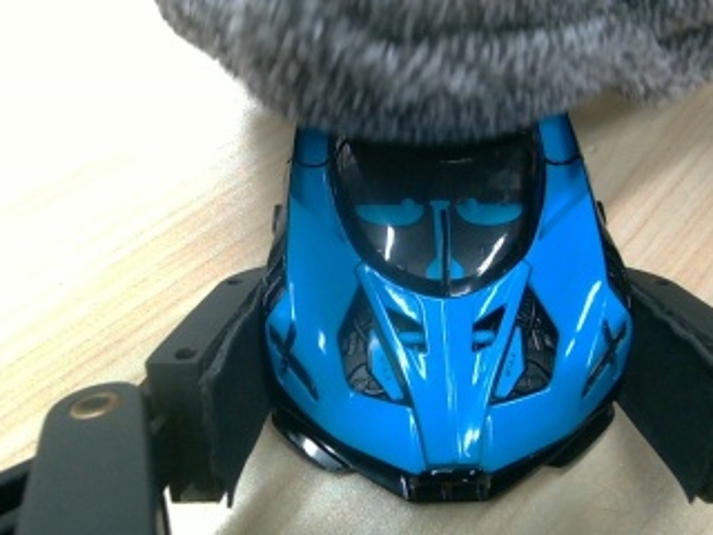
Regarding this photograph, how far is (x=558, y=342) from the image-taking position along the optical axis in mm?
74

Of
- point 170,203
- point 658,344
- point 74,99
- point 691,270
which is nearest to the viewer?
point 658,344

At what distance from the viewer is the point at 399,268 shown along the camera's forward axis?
0.082m

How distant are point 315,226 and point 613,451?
0.241 ft

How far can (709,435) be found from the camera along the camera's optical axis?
0.059 metres

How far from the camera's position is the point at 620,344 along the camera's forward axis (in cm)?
7.4

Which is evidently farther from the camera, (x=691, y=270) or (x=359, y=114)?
(x=691, y=270)

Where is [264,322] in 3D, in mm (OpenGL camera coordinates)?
(-15, -9, -81)

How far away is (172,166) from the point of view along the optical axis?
138 millimetres

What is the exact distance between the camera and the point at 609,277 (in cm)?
7.6

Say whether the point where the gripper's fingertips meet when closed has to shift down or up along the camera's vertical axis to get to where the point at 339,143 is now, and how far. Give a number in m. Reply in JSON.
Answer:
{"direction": "up", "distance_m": 0.031}

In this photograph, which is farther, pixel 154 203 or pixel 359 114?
pixel 154 203

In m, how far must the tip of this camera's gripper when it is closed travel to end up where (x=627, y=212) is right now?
0.057

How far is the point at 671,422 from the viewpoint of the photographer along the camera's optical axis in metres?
0.068

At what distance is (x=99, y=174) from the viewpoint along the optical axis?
13.8cm

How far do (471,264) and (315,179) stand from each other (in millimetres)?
33

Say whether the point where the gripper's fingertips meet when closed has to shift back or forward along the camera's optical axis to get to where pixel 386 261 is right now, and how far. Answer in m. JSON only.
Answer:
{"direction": "back", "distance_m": 0.030}

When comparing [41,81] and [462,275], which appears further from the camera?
[41,81]

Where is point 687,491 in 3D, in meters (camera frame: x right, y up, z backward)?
(0.046, -0.032, -0.064)

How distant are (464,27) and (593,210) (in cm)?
3.8

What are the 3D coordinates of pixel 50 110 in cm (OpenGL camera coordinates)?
(-9.2, 4.7, -15.2)

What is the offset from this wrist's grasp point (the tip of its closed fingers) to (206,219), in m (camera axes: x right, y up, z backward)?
(-0.057, 0.020, -0.016)

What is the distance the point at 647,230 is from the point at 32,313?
0.151 m

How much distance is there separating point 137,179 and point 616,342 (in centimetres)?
12.4

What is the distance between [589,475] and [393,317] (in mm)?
52

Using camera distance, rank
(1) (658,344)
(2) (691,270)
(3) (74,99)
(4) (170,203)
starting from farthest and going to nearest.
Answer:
(3) (74,99) > (4) (170,203) > (2) (691,270) > (1) (658,344)

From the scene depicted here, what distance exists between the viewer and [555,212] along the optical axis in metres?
0.084
